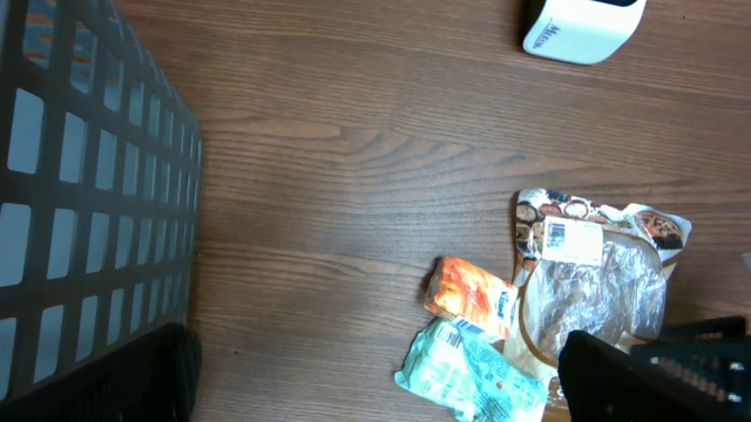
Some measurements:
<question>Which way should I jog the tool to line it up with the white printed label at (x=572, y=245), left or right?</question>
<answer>Right.</answer>
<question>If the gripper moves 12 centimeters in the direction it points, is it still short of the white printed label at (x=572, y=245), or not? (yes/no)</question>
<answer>Yes.</answer>
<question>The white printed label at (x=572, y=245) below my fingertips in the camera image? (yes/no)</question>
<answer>No.</answer>
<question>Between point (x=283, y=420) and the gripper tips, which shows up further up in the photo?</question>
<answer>The gripper tips.</answer>
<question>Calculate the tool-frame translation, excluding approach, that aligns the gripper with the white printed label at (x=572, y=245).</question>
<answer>Right 17.5 centimeters, then down 10.6 centimeters.</answer>
